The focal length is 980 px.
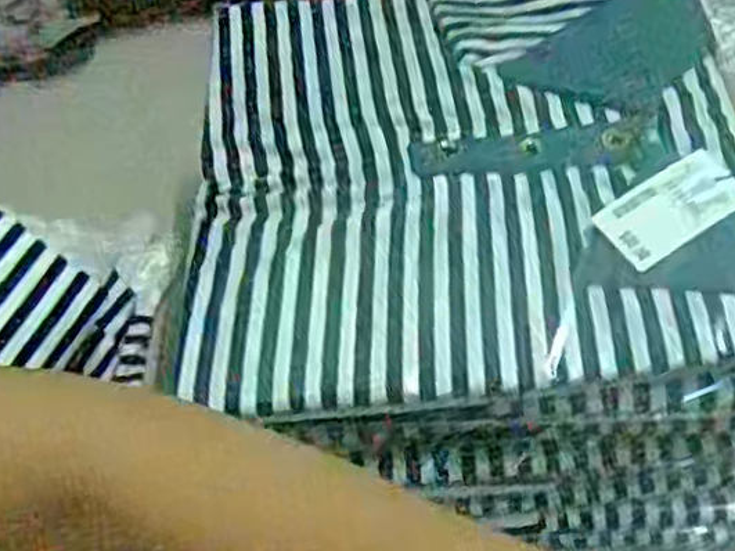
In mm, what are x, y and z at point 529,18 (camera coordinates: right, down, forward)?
(88, -140, 524)

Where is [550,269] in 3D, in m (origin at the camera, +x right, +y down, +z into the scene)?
(0.082, -0.003, 0.437)

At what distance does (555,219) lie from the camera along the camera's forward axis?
17.68 inches

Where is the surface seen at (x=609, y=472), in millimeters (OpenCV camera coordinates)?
(121, 98, 489)

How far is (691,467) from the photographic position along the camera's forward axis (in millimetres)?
488

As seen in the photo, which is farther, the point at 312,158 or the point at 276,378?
the point at 312,158

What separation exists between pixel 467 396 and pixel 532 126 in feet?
0.467

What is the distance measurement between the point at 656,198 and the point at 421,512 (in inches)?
6.93

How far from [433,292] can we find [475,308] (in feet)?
0.067

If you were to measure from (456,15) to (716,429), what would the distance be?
0.844ft

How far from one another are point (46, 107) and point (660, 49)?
1.647 feet

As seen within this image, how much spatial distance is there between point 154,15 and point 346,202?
15.95 inches

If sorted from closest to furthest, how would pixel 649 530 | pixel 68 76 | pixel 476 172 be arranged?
pixel 476 172, pixel 649 530, pixel 68 76

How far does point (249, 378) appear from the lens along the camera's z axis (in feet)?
1.416

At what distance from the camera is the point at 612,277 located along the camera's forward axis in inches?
16.79

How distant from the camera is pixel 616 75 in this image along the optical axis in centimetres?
47.9

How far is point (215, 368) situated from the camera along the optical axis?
43.3 centimetres

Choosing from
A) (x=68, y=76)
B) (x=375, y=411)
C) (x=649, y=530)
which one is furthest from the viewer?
(x=68, y=76)

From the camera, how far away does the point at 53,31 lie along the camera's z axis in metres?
0.759

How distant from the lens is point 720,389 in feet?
1.361

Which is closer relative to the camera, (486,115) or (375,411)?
(375,411)

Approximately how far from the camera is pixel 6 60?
0.757m
